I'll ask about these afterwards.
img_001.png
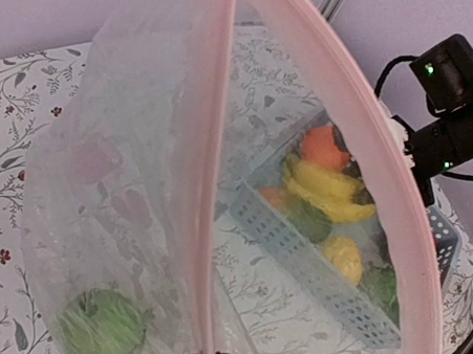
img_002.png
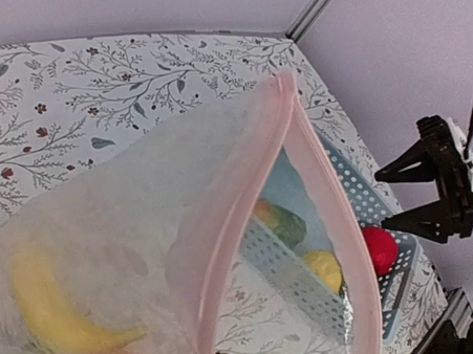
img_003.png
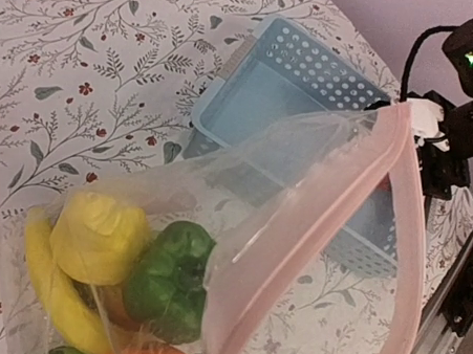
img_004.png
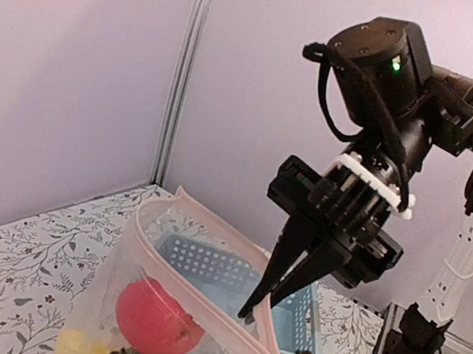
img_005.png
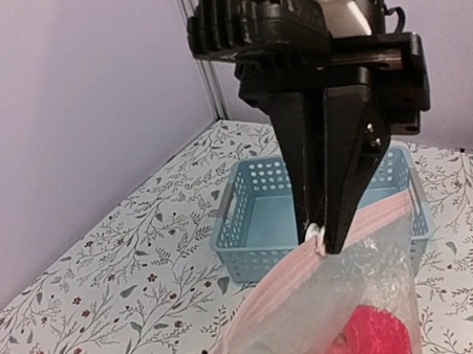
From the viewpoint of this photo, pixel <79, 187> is 0.689 m away.
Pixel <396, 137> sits 0.720 m from the camera.
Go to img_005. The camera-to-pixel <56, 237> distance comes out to 0.653 m.
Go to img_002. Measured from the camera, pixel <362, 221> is 0.564 m away.
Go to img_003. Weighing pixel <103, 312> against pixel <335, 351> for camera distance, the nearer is pixel <103, 312>.
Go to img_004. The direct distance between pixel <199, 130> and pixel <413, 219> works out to 0.591 m.
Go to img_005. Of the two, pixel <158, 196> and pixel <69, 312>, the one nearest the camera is pixel <69, 312>.
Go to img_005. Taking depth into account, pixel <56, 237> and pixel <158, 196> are 0.233 m apart.
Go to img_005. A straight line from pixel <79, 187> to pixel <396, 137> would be 0.678 m long.
